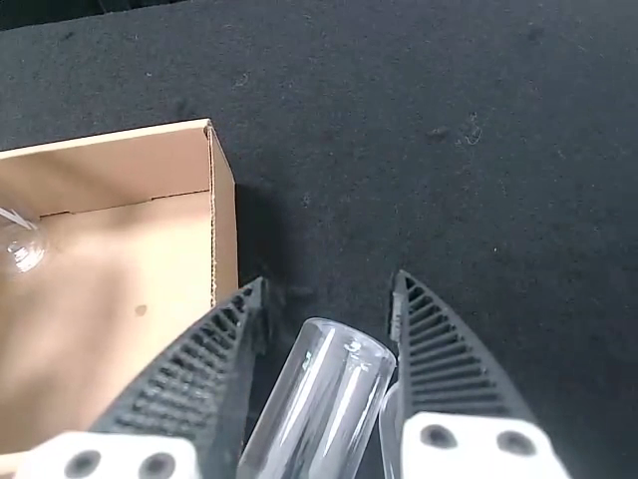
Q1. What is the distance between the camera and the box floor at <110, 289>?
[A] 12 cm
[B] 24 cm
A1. B

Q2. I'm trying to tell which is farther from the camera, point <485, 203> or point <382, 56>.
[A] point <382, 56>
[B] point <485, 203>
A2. A

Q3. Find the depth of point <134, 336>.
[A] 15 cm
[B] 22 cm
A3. B

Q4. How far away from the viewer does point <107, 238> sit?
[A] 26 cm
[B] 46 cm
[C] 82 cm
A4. A

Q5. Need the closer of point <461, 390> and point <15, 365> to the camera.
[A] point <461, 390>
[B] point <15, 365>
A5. A

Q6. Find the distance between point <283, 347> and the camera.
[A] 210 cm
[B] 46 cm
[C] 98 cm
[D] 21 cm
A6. D

